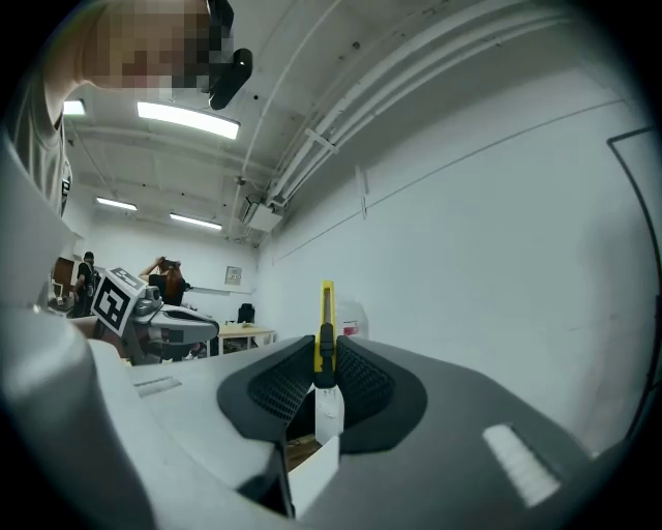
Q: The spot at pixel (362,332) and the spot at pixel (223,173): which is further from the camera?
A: the spot at pixel (223,173)
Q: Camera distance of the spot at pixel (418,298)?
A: 0.87 m
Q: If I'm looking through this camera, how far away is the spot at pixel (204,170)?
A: 2.10 m
